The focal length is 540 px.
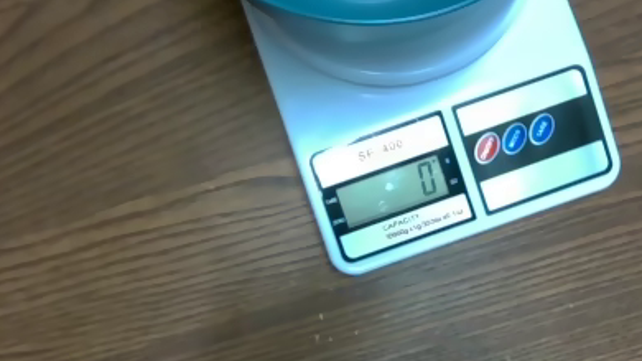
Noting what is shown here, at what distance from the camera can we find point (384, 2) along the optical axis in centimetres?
25.5

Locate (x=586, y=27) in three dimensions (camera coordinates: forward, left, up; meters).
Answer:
(0.281, -0.142, 0.082)

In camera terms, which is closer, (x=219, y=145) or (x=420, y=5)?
(x=420, y=5)

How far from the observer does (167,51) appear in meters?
0.295

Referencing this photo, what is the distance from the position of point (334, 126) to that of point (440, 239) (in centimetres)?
7.5

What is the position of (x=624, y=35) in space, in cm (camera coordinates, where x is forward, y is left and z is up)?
(27.9, -16.2, 7.7)

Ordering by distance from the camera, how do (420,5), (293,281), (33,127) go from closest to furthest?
(420,5) < (293,281) < (33,127)

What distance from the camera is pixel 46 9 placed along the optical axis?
30.3cm

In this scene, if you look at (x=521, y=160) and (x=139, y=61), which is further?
(x=139, y=61)

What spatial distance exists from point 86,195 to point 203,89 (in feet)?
0.268

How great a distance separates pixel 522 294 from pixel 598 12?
156mm

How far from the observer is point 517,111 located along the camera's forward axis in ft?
0.843

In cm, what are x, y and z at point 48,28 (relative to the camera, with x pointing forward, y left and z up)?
(30.2, 14.4, 8.0)

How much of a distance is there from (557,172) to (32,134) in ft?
0.888

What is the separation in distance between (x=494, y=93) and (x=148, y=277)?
197 mm

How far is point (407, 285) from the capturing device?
0.269m

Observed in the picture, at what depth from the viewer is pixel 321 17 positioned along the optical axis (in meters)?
0.184

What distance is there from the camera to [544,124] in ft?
0.841

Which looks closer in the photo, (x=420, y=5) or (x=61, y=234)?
(x=420, y=5)

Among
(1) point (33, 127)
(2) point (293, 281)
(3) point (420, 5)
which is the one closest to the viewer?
(3) point (420, 5)

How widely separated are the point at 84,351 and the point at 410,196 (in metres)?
0.184

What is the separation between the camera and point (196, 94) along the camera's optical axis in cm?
29.1

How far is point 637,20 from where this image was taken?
28.0 centimetres
